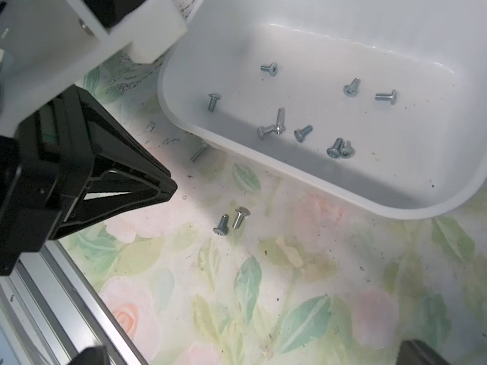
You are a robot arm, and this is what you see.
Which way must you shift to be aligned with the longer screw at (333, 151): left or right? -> Right.
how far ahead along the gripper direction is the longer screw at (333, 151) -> 19 centimeters.
